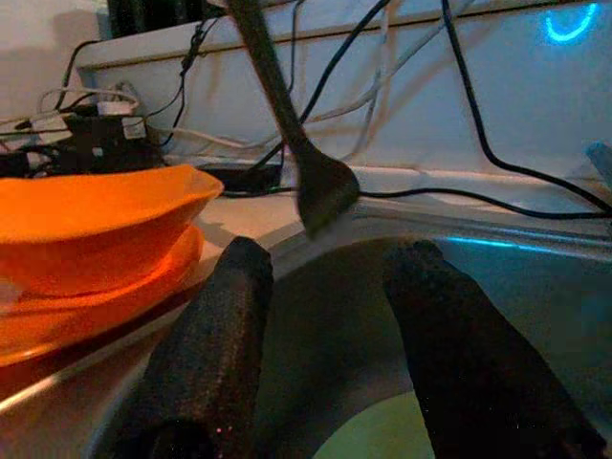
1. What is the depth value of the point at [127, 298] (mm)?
239 mm
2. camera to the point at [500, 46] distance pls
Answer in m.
0.377 m
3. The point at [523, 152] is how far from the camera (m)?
0.388 m
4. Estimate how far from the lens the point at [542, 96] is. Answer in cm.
36.5 cm
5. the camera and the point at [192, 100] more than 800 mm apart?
no
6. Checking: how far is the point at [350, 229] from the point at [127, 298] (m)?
0.217 m
